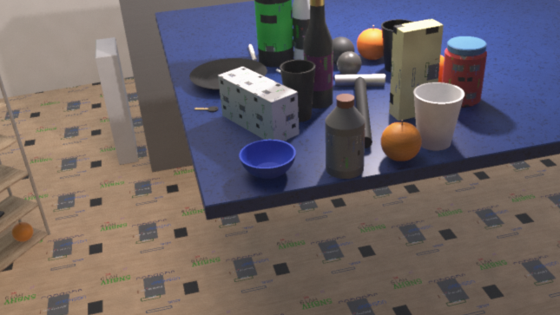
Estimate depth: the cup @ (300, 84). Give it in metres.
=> about 1.20m
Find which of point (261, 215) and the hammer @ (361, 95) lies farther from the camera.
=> point (261, 215)
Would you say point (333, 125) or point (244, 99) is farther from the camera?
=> point (244, 99)
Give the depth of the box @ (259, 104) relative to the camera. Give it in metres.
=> about 1.17m
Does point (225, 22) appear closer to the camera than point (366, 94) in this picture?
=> no
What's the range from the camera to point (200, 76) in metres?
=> about 1.45m
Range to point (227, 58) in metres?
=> about 1.52m
